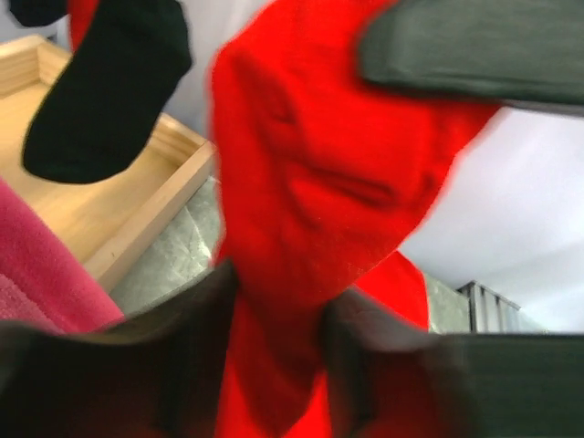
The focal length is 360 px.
tool tip to the red fabric seen at x=335, y=164	7.1 cm
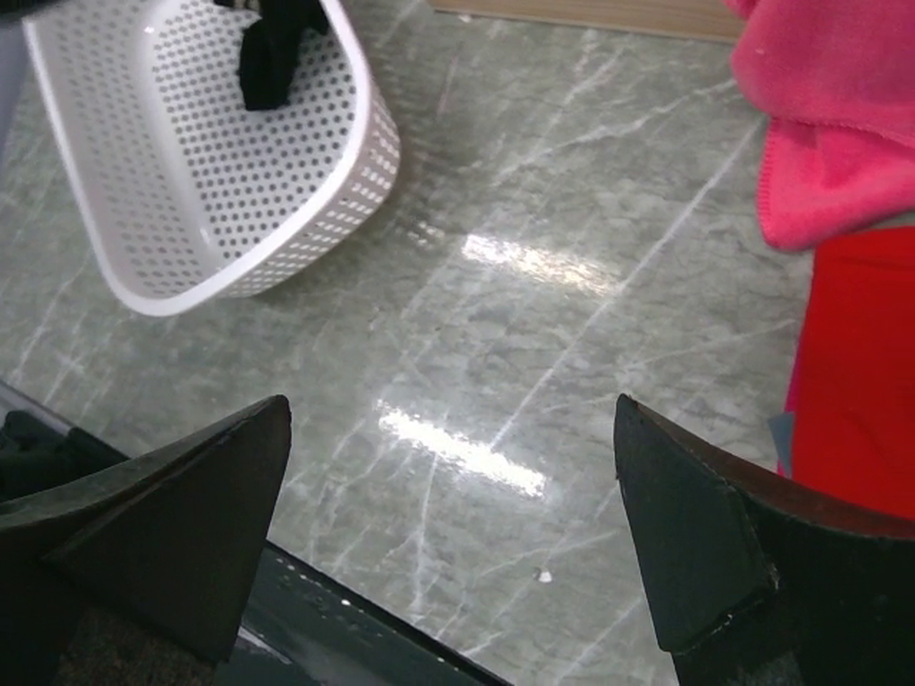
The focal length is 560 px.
tool tip to the red fabric seen at x=852, y=450	21.3 cm
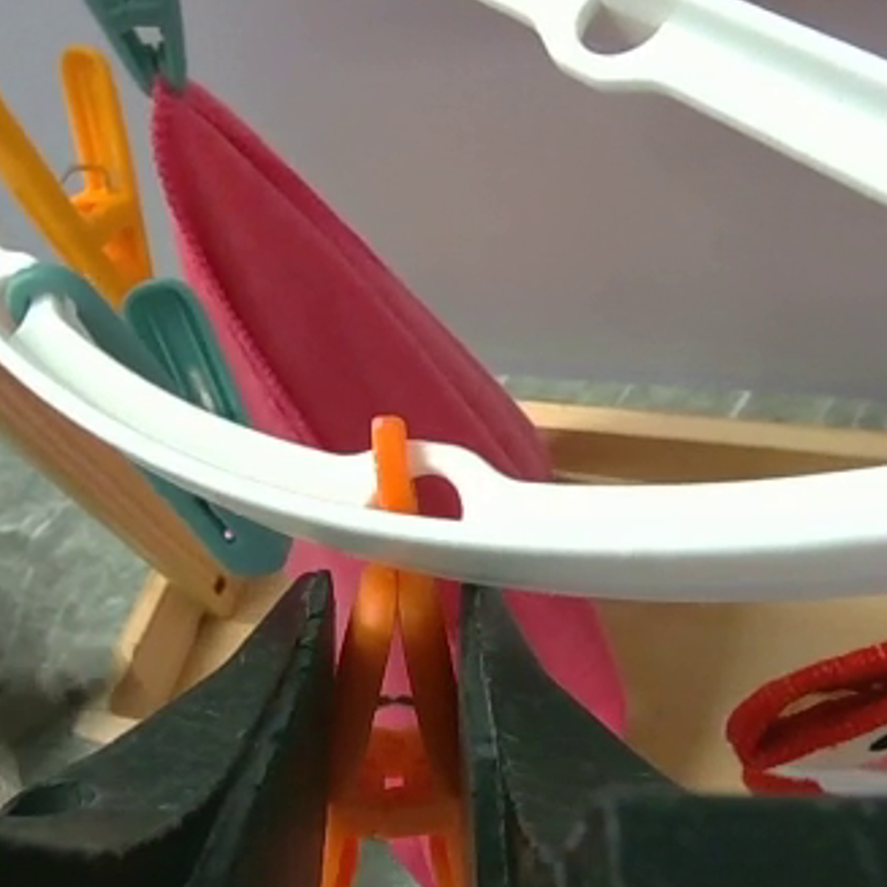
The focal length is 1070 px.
tool tip to the pink towel seen at x=334, y=348	16.1 cm
